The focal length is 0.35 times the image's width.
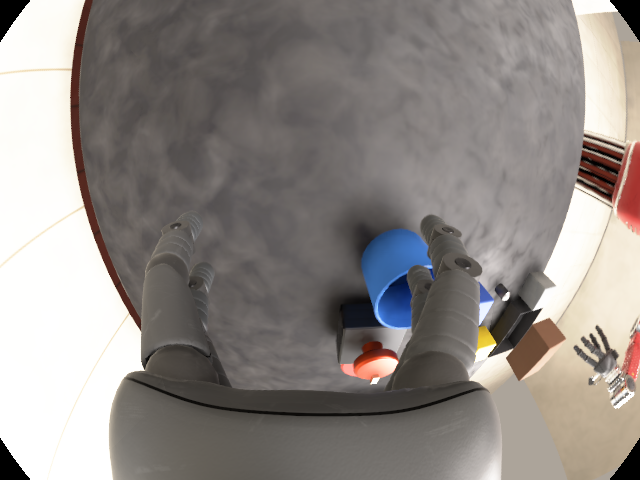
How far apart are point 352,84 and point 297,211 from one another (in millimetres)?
132

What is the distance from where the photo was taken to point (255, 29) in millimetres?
135

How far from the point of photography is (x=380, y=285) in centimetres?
18.7

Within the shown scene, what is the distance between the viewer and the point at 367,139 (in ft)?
0.622

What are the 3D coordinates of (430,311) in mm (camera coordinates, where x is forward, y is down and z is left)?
(58, 21, -32)

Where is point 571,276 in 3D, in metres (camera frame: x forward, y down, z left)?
(1.574, 0.468, -3.228)

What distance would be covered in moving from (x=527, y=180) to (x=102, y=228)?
0.591 meters

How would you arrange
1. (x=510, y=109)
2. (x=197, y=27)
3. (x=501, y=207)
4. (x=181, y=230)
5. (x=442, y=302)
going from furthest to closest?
(x=501, y=207) → (x=510, y=109) → (x=197, y=27) → (x=181, y=230) → (x=442, y=302)

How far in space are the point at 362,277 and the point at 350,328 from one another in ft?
0.202

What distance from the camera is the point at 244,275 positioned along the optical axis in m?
0.257

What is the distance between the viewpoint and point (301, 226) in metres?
0.229

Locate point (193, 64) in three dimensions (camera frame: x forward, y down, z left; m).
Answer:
(0.145, -0.166, 0.120)

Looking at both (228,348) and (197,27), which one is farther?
(228,348)

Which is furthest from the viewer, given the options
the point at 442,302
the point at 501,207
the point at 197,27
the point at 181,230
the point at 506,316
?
the point at 506,316

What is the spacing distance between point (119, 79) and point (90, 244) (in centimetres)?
22.7

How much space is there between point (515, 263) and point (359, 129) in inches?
12.56

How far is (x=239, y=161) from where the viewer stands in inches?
7.70

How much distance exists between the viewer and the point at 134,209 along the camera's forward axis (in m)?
0.211

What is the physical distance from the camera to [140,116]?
16.2 cm

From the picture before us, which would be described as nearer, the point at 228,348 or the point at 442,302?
the point at 442,302

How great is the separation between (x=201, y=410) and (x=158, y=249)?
0.077 m

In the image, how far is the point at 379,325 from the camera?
240 mm
